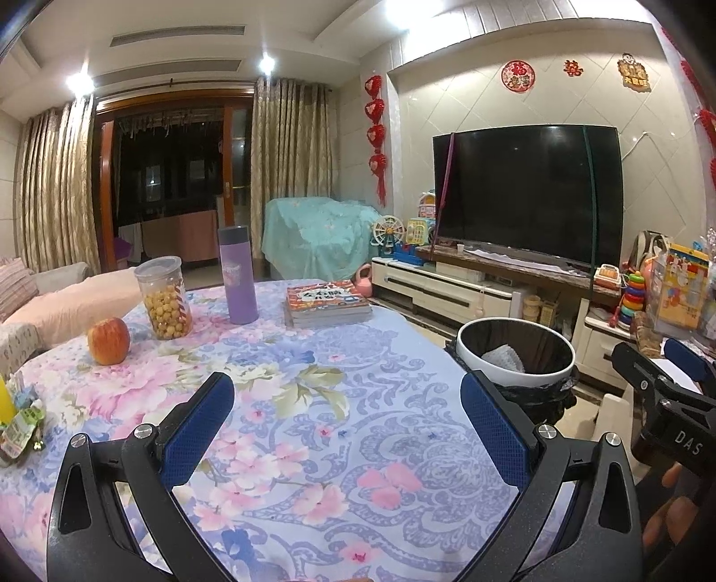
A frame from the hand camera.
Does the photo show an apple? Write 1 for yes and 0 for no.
1

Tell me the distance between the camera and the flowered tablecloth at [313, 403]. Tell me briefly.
The flowered tablecloth at [313, 403] sits 306 mm from the camera.

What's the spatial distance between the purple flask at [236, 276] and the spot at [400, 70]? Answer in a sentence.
The estimated distance from the spot at [400, 70] to the purple flask at [236, 276] is 2340 mm.

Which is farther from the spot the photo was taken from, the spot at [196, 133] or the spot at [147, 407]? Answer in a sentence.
Between the spot at [196, 133] and the spot at [147, 407], the greater distance from the camera belongs to the spot at [196, 133].

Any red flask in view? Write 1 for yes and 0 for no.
0

